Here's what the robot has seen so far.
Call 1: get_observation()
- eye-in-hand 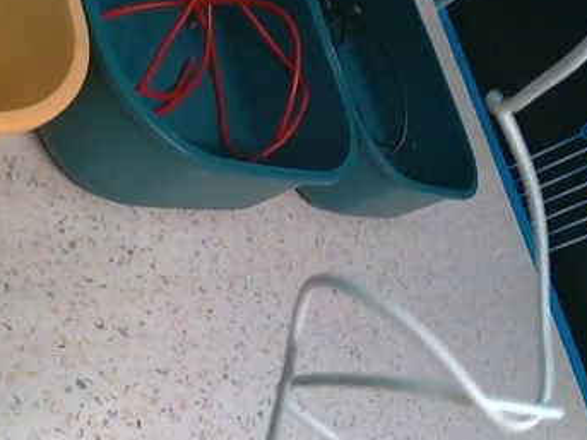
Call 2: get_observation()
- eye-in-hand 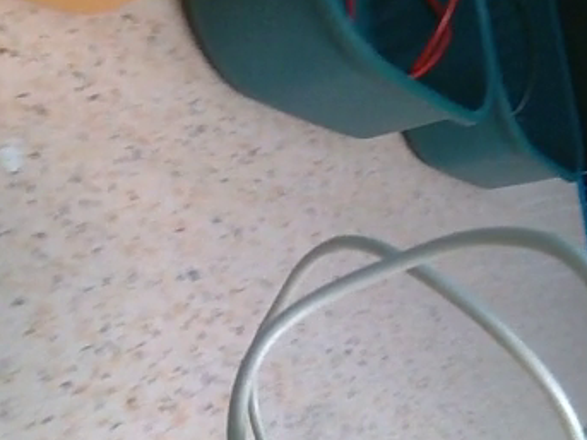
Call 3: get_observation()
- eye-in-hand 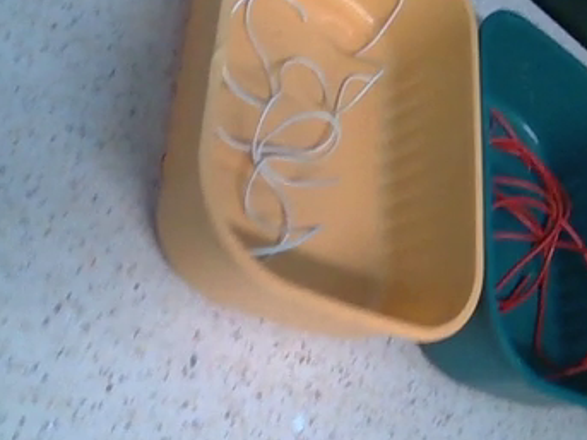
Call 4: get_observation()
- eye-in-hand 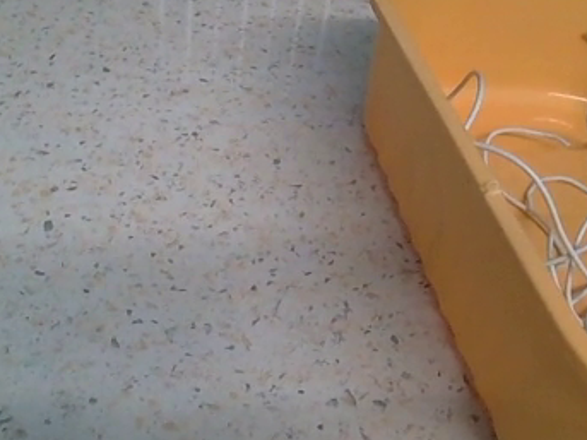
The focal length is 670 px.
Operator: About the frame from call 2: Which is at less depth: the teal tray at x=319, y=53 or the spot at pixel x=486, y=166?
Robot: the teal tray at x=319, y=53
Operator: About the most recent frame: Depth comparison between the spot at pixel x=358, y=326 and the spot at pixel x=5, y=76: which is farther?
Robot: the spot at pixel x=5, y=76
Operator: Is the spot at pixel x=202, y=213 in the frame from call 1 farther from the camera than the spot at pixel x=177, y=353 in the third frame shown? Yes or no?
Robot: yes
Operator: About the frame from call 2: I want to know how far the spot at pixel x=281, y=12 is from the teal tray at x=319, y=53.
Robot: about 19 millimeters
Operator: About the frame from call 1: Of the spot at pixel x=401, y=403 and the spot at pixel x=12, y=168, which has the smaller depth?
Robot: the spot at pixel x=12, y=168
